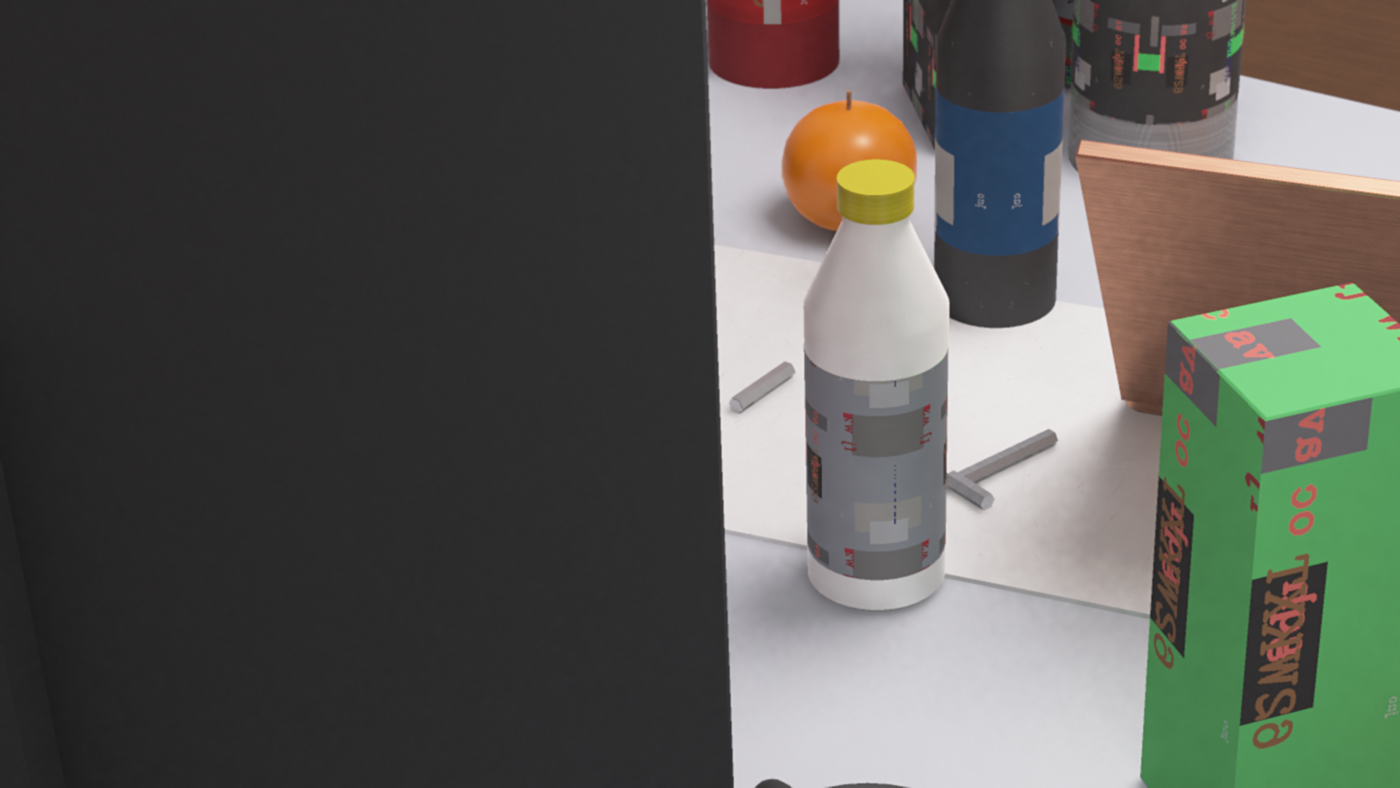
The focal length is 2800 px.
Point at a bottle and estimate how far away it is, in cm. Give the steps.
Location: (876, 400)
Edge pixels: (804, 385), (947, 385)
Size in pixels = 947 - 804 = 143 px
Physical size ≈ 5.7 cm
Distance = focal length * physical size / size in pixels = 2800 * 5.7 / 143 = 111.6 cm
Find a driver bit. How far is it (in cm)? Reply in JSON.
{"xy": [762, 387], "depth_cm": 129.5}
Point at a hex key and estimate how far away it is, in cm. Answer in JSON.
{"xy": [996, 465], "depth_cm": 123.4}
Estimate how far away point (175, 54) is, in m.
0.78
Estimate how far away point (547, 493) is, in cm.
84.4
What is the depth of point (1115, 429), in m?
1.26
